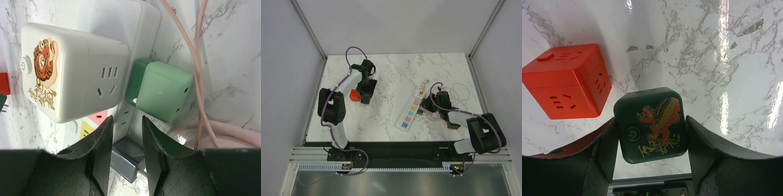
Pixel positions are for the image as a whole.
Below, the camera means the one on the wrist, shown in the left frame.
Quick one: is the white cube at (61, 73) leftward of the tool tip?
yes
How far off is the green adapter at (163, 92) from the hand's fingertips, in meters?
about 0.047 m
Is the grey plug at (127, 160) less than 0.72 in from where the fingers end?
no
